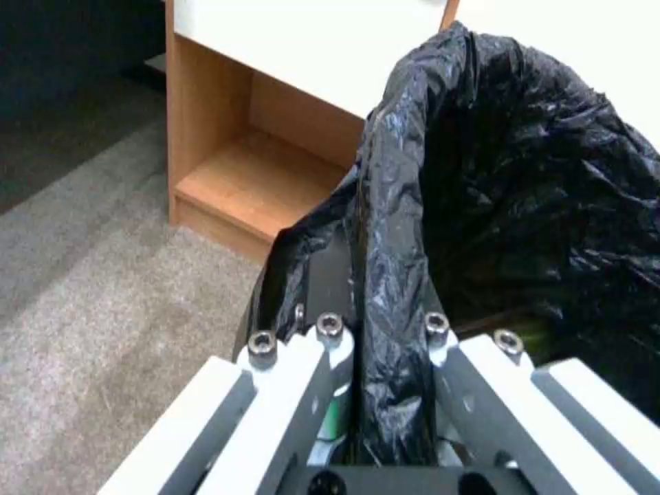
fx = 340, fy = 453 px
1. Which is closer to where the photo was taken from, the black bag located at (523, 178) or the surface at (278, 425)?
surface at (278, 425)
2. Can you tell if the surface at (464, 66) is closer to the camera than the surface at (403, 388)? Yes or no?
No.
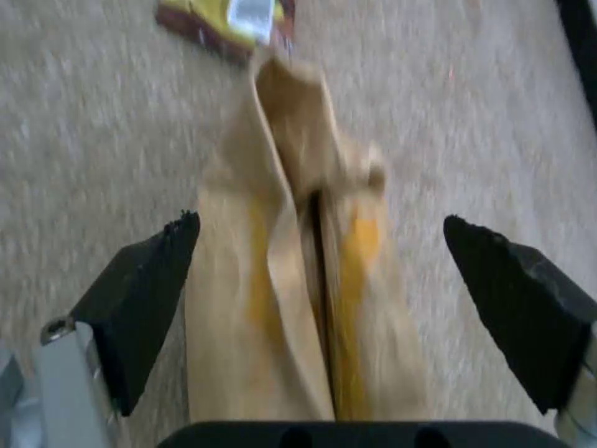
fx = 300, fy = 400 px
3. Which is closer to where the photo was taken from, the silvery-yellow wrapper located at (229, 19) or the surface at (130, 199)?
surface at (130, 199)
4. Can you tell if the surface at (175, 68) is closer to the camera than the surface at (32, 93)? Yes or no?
No.
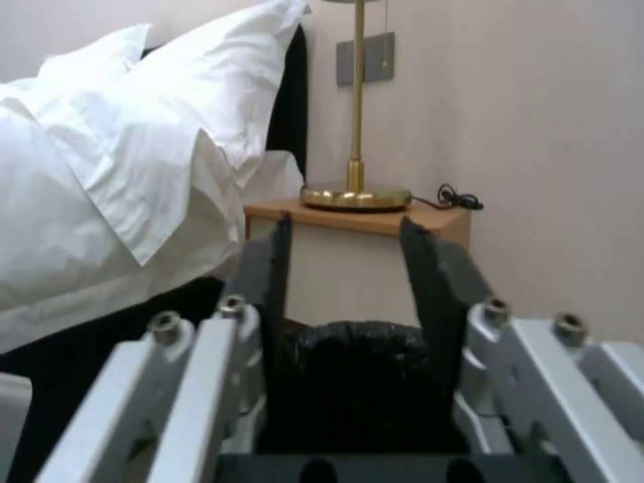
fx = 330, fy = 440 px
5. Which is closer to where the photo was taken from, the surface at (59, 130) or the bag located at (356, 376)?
bag located at (356, 376)
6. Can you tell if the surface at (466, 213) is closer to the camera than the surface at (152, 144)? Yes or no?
No.
